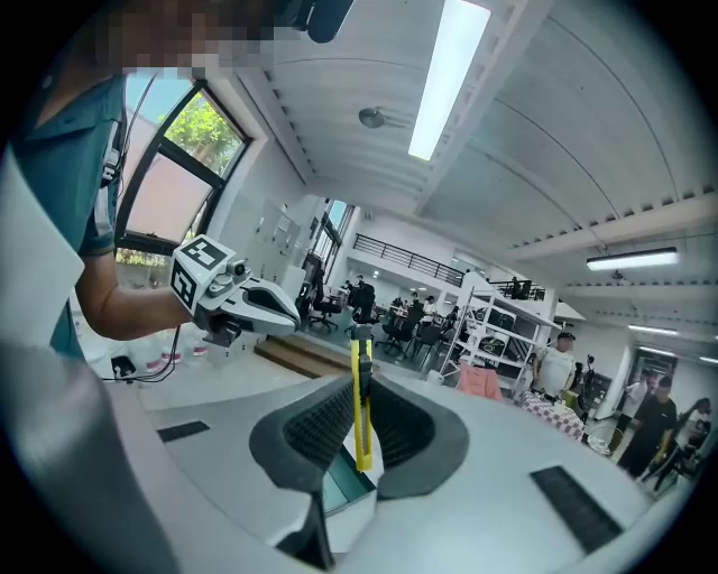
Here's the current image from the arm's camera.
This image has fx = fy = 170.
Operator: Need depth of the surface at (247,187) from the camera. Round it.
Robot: Looks like 2.0 m.
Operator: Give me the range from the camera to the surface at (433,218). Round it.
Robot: The camera is 3.2 m from the surface at (433,218).
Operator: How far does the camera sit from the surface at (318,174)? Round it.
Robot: I'd say 3.3 m.
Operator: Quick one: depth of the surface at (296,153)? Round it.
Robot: Looks like 2.5 m.
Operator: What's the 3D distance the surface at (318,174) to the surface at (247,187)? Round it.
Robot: Around 1.9 m, point to point.
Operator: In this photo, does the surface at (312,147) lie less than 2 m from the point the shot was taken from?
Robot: No
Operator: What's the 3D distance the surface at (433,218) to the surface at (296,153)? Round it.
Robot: approx 3.0 m
